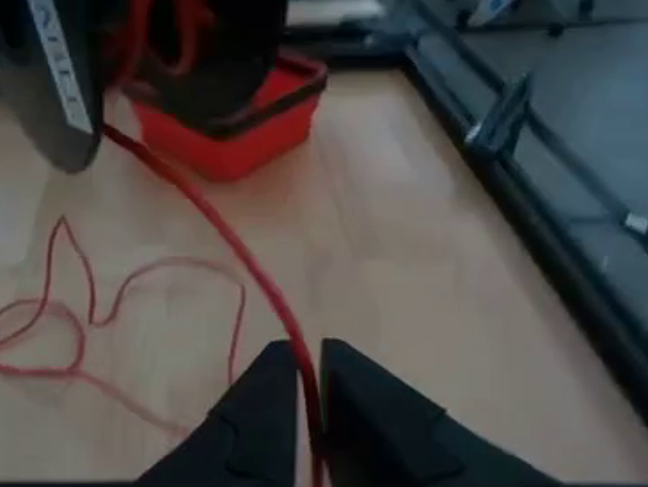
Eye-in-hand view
<question>Give the horizontal offset in the image from the fingertips to the red box at pixel (224, 148).
(A) left: 28 mm (B) right: 28 mm</question>
<answer>A</answer>
<question>Robot self-check: advance 170 mm in gripper direction; still short of the red box at pixel (224, 148)?
(A) No (B) Yes</question>
<answer>B</answer>
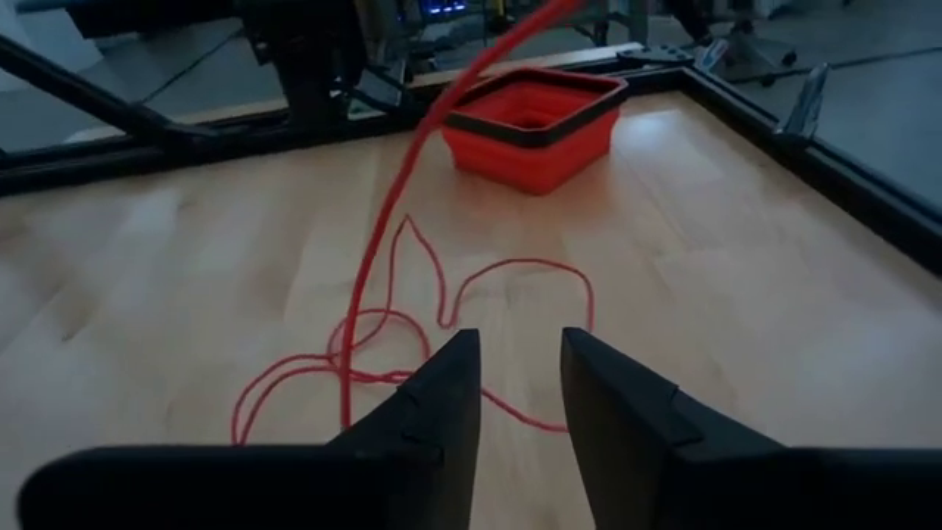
<question>Give the horizontal offset in the image from the fingertips to the red box at pixel (554, 140).
(A) right: 42 mm (B) left: 42 mm</question>
<answer>A</answer>
<question>Robot self-check: advance 100 mm in gripper direction; still short of the red box at pixel (554, 140)?
(A) No (B) Yes</question>
<answer>B</answer>
